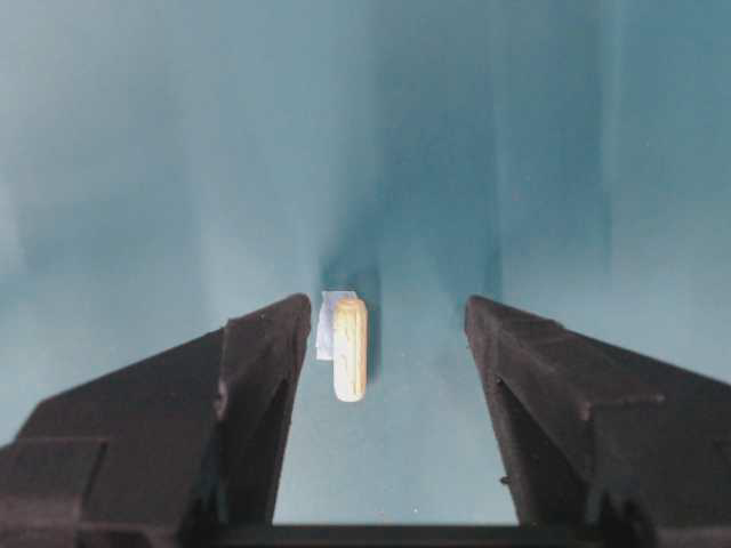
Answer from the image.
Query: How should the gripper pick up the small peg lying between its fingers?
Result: Line the fingers up with its two long sides and close them gently so it doesn't roll or slip.
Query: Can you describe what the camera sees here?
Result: Two dark gripper fingers reach in from the lower corners over a smooth blue-green surface. Between them lies a small tan peg with rounded ends, partly covering a pale square patch. The rest of the surface is mostly bare, with soft shadows across it.
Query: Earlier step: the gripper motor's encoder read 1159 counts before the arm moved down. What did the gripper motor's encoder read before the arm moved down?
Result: It read 1159 counts.
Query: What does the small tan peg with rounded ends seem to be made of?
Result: Probably wood
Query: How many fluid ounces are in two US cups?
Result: There are 16 US fluid ounces in two US cups.
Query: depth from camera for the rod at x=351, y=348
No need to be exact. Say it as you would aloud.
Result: One hundred fifty-five millimetres.
